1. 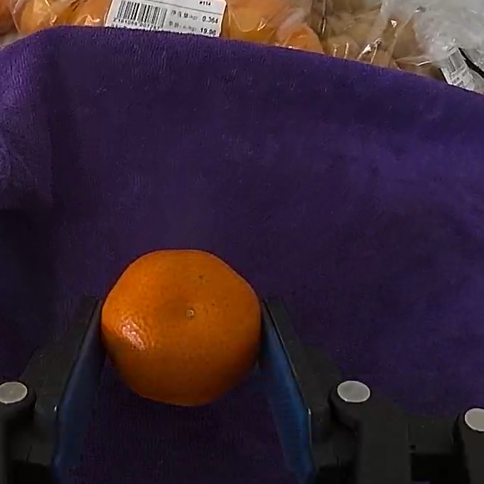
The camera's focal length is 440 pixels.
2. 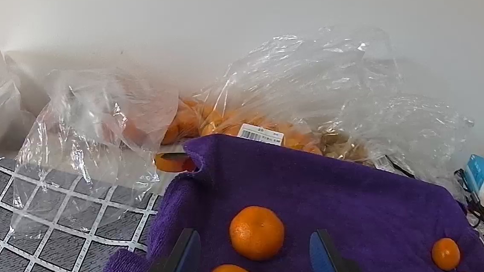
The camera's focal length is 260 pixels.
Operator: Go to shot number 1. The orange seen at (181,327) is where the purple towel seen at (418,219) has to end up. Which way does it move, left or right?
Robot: left
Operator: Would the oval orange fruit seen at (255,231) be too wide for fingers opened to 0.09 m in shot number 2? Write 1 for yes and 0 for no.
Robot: 0
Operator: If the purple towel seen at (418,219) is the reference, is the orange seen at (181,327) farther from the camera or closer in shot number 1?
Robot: closer
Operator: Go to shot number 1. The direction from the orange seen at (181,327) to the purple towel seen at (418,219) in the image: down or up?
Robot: up
